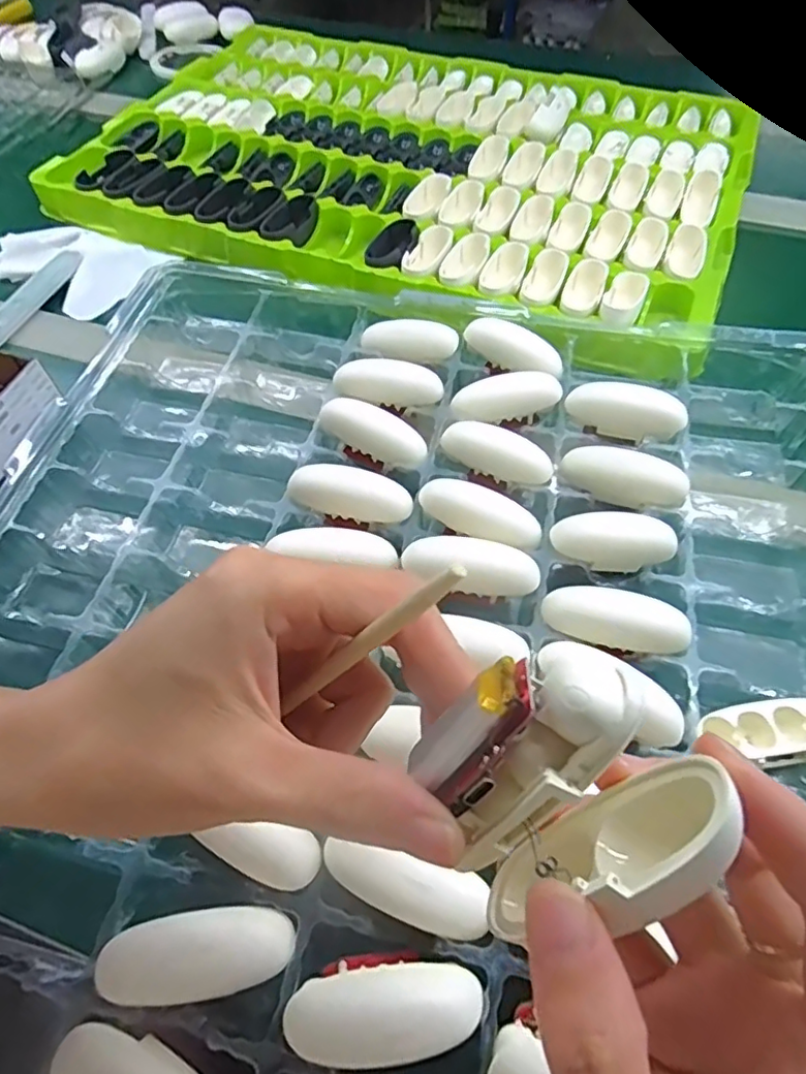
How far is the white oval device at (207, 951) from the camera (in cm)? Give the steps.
Edges: (94, 972), (294, 942)
Real size ≈ 7.2 cm
Size in the image = sqrt((294 - 94)^2 + (972 - 942)^2) = 202 px
Focal length ≈ 600 px
Distance from the camera = focal length * real size / size in the image = 600 * 7.2 / 202 = 21.4 cm
